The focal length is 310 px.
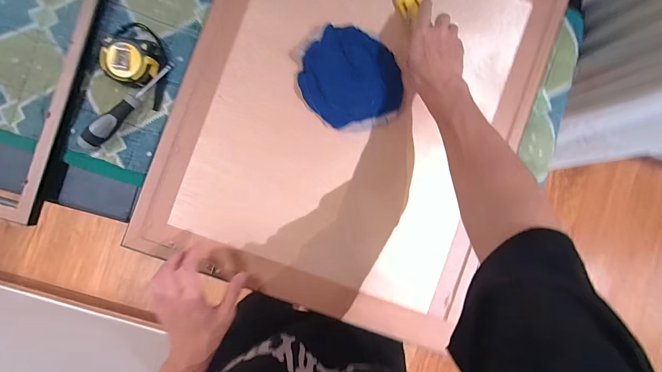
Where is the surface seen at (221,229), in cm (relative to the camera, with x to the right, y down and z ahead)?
(-16.3, 6.5, 46.5)

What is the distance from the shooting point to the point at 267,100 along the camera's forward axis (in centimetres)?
47.3

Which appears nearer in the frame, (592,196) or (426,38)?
(426,38)

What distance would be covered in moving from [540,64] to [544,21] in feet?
0.21

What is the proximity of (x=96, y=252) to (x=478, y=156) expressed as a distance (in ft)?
4.64

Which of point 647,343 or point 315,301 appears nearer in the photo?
point 315,301

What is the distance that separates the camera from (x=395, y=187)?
477 millimetres

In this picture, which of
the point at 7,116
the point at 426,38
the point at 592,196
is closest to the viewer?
the point at 426,38

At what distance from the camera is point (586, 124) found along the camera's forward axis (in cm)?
86.2

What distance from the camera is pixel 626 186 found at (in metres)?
1.31

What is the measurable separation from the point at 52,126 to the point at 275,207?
0.34 m

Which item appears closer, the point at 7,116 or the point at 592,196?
the point at 7,116

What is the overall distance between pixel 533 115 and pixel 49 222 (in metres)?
1.56

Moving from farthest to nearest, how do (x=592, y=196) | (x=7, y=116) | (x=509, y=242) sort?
1. (x=592, y=196)
2. (x=7, y=116)
3. (x=509, y=242)

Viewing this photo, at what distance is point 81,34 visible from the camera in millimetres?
451

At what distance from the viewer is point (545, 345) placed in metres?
0.22

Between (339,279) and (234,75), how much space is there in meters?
0.34

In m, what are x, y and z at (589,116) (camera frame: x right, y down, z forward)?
(0.698, -0.187, 0.845)

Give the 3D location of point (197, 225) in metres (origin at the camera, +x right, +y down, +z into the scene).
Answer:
(-0.197, 0.058, 0.463)

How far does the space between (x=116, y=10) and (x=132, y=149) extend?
0.21 m

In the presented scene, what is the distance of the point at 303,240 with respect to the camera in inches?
18.62

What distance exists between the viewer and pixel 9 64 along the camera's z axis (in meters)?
0.46

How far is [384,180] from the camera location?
1.564ft
